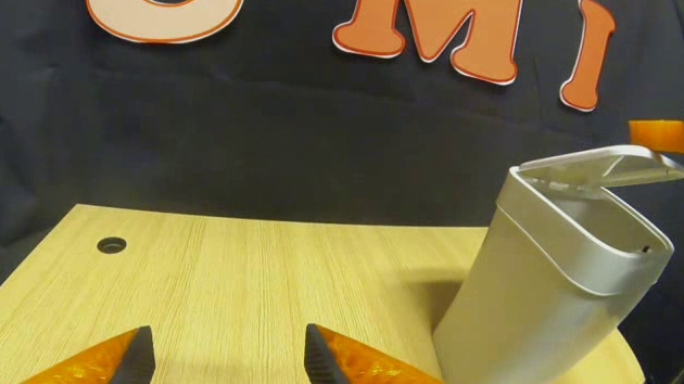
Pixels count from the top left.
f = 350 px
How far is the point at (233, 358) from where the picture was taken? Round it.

about 15 inches

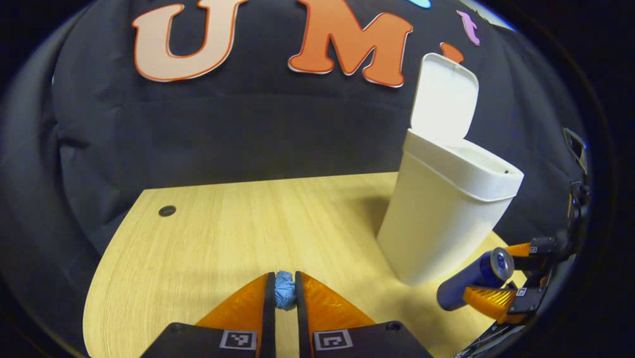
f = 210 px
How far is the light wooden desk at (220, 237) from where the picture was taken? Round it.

about 16 inches

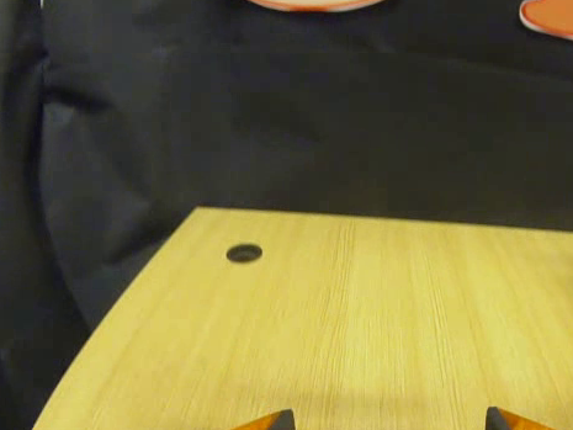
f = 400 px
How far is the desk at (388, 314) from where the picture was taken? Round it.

about 15 inches

